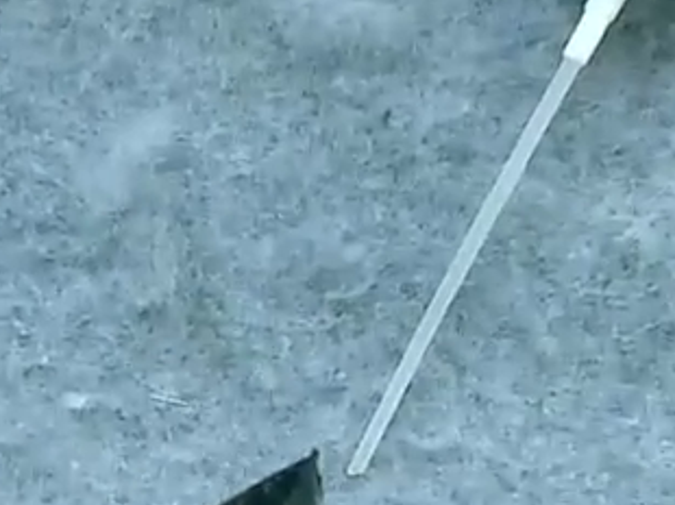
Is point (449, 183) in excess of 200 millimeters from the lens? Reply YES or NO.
NO
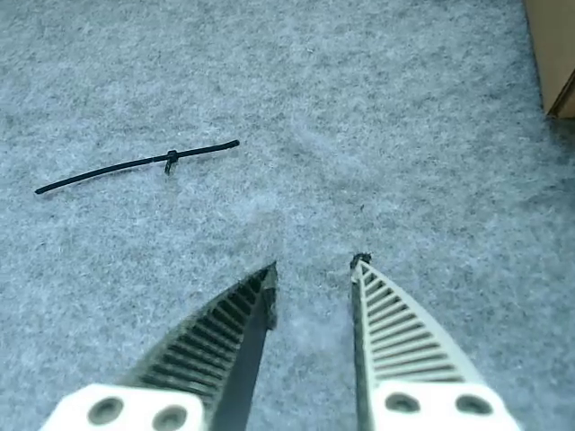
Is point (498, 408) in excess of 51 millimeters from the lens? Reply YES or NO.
YES
